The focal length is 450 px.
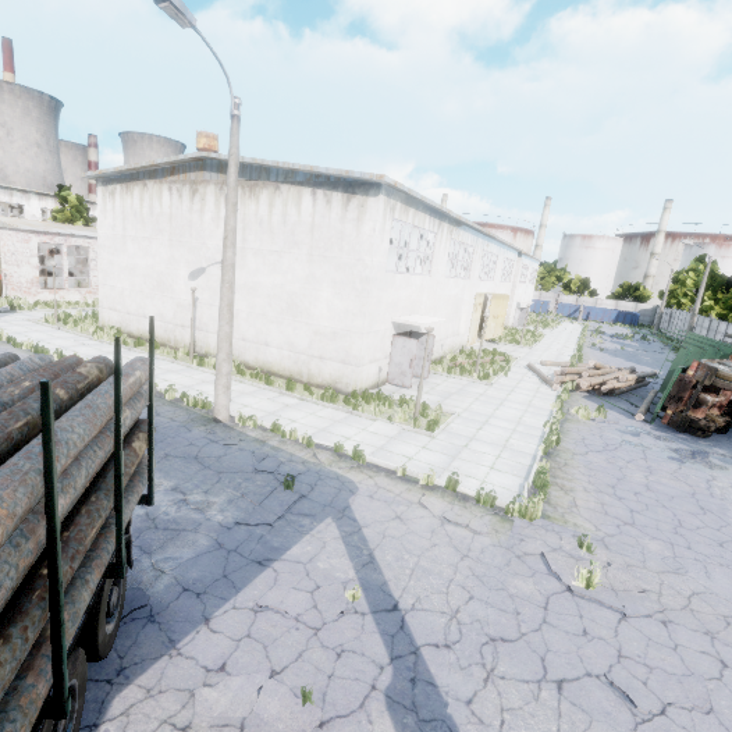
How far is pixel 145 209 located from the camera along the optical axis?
21.2 m

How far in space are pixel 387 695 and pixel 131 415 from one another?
4625 millimetres

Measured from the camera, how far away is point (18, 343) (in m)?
18.6

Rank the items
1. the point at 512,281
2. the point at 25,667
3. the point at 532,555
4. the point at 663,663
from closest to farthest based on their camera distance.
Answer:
the point at 25,667, the point at 663,663, the point at 532,555, the point at 512,281

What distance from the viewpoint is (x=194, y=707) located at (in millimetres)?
4980

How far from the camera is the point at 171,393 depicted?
1468 cm

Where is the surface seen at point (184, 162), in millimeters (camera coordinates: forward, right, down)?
(19388, -8130, -9094)

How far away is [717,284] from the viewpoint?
43369 mm

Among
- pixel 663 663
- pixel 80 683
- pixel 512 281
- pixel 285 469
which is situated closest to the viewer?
pixel 80 683

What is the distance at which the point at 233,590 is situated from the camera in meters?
6.80

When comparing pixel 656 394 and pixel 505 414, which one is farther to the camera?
pixel 656 394

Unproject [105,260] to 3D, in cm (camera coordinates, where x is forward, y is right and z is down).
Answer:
(2311, -1408, -567)

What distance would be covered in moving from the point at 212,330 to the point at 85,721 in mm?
17213

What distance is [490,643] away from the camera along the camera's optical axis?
259 inches

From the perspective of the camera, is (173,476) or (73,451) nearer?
(73,451)

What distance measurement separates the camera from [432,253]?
22335mm

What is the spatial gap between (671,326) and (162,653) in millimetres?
69814

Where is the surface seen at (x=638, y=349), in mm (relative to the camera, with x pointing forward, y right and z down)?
(43996, 25610, -1544)

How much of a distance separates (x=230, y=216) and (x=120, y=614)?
383 inches

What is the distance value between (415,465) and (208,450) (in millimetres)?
5547

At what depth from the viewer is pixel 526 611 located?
7.34 meters

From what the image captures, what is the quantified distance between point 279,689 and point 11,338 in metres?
20.6

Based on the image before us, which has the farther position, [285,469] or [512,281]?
[512,281]
